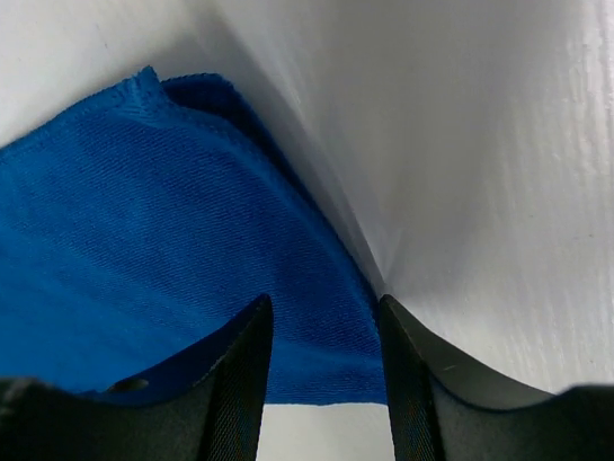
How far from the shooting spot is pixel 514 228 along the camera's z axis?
0.123 meters

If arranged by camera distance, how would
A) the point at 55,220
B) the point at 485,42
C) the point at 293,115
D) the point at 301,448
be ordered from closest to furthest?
the point at 485,42, the point at 293,115, the point at 55,220, the point at 301,448

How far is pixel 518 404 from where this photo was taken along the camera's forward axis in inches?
2.50

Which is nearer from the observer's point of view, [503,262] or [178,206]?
[503,262]

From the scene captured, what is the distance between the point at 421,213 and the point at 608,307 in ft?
0.207

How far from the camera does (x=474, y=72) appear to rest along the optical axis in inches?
4.06

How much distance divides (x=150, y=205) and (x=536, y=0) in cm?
13.0

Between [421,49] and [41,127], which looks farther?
[41,127]

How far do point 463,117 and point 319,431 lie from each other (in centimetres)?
19.1

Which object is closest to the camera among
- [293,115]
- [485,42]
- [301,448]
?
[485,42]

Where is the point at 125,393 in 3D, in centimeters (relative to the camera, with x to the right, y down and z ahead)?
(-2.8, 2.5, 6.8)

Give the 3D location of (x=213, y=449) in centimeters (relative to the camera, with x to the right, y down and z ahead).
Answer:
(-1.6, 3.7, 7.3)

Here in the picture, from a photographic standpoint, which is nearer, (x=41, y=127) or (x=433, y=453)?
(x=433, y=453)

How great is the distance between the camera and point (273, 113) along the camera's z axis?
0.129 m

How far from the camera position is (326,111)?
123 millimetres

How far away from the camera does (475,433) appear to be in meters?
0.050

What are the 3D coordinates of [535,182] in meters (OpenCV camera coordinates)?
(0.060, -0.013, 0.113)

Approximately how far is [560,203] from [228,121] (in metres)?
0.095

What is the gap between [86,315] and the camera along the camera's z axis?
8.71 inches

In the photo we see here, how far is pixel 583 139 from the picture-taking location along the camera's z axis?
10.3 centimetres

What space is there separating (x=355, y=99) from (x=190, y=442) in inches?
3.55

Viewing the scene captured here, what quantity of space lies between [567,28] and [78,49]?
135 mm

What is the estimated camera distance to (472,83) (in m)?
0.105
